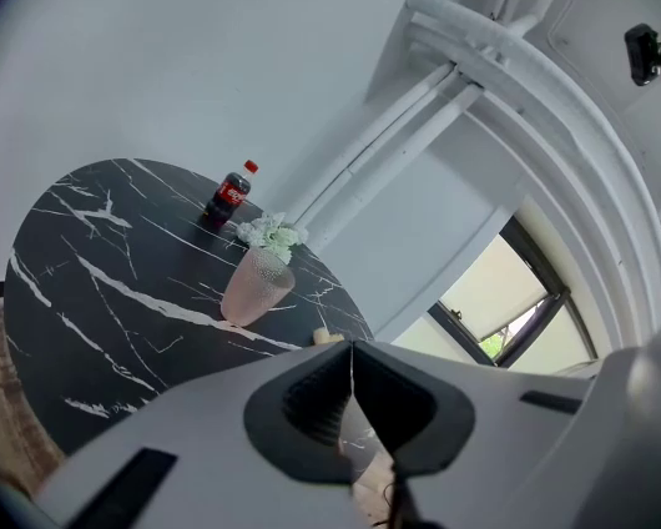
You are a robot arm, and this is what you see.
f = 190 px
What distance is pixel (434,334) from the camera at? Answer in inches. 49.0 inches, roughly.
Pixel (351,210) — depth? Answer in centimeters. It's roughly 81.5 centimeters from the lens.
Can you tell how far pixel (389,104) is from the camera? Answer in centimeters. Estimated at 88.2 centimeters.
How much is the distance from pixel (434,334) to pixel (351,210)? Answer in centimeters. Around 111.7 centimeters, point to point.
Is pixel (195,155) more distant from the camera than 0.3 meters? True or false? true
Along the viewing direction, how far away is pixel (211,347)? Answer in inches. 7.8 inches, roughly.
